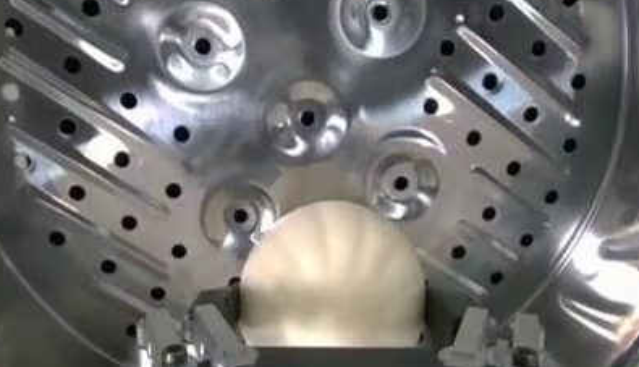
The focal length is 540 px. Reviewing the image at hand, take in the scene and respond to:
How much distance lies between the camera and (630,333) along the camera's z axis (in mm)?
200

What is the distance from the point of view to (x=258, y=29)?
21.1 centimetres

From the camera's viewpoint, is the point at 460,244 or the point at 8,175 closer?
the point at 8,175

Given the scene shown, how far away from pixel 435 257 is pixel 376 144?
0.200 feet

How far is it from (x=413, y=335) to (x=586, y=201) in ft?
0.327

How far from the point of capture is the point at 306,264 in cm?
22.4

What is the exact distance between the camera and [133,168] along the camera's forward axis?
0.728ft

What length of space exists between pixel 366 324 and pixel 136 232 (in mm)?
105

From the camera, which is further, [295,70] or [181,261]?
[181,261]

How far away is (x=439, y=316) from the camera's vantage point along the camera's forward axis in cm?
21.1

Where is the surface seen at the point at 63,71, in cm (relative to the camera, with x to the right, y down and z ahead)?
(-10.0, -4.4, 20.6)

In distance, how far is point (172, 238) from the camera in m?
0.233

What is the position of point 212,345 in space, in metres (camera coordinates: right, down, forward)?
(-0.031, 0.046, 0.154)

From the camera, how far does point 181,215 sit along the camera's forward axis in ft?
0.757

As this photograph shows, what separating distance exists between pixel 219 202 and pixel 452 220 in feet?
0.341

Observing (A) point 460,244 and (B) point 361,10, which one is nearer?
(B) point 361,10

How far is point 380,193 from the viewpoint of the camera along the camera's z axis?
0.237 meters

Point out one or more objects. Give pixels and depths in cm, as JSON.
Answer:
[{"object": "perforated floor", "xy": [269, 65], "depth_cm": 21.5}, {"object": "bun", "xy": [327, 277], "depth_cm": 22.3}]
